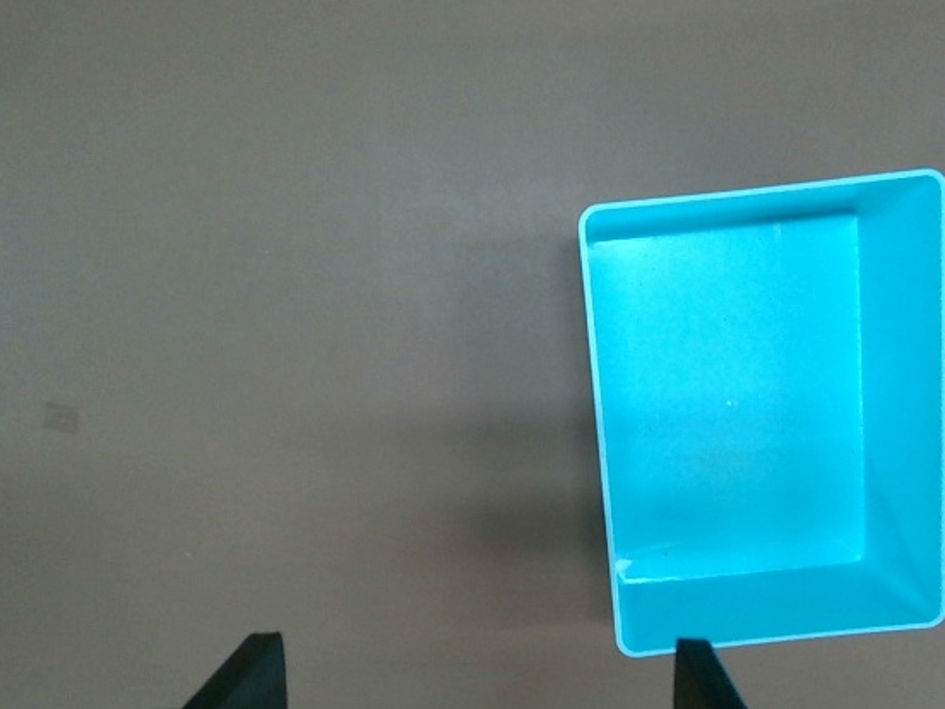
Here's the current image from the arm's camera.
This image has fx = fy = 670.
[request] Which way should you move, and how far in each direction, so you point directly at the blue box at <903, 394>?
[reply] 293 mm right and 35 mm up.
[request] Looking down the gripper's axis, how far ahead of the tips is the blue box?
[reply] That'd be 333 mm.
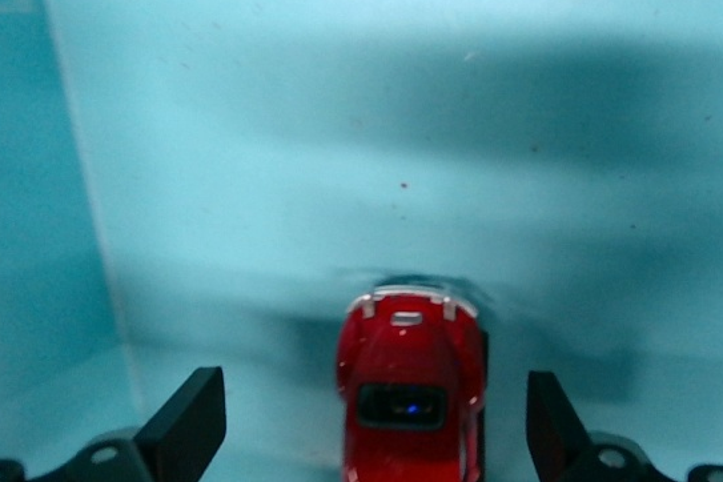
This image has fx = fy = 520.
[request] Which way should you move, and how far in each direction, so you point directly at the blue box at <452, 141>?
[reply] 21 mm right and 77 mm up.
